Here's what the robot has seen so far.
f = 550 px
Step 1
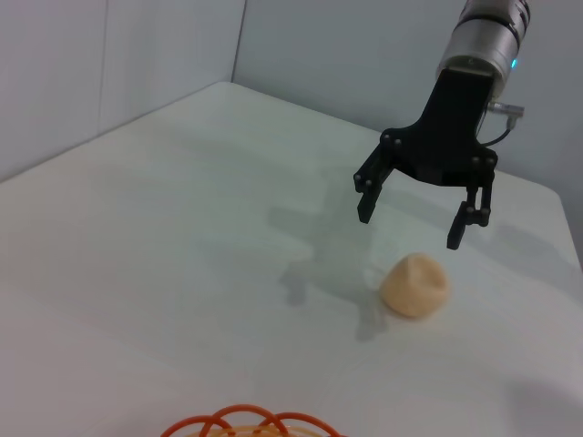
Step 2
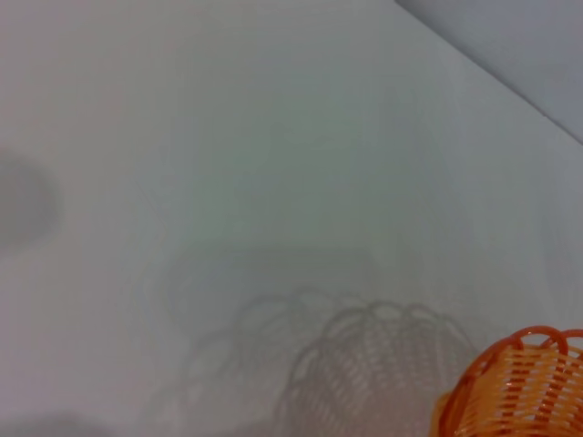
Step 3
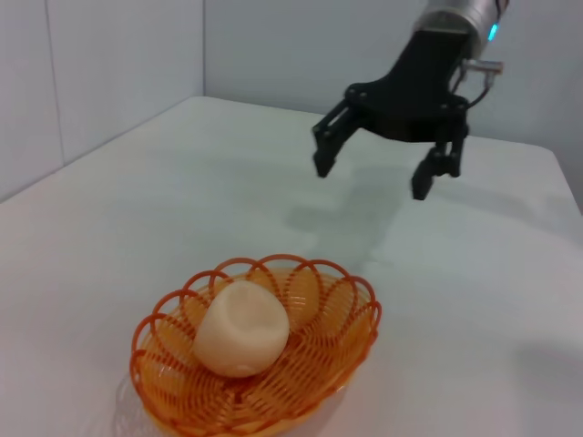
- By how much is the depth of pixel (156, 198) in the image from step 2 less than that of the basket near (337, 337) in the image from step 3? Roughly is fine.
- 18 cm.
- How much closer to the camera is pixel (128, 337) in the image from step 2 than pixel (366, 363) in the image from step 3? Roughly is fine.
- 21 cm.
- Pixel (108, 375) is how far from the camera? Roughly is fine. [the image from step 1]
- 37 cm.
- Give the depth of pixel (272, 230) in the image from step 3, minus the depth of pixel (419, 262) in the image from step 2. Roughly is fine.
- 25 cm.
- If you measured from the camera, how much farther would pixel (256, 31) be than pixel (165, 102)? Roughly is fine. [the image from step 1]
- 15 cm.
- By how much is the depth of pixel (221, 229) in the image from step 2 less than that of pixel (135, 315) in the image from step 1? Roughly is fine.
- 20 cm.
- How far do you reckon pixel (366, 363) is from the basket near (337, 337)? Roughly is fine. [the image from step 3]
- 3 cm.
